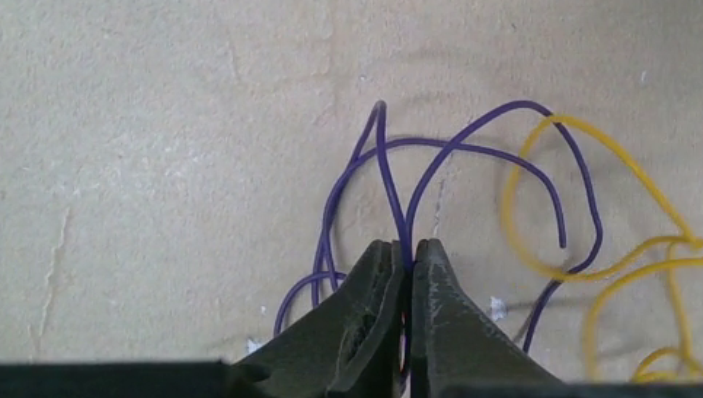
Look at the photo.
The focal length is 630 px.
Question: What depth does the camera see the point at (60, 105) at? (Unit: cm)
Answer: 18.2

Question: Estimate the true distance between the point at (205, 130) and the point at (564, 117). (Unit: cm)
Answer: 10.3

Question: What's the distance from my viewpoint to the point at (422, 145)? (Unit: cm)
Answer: 18.0

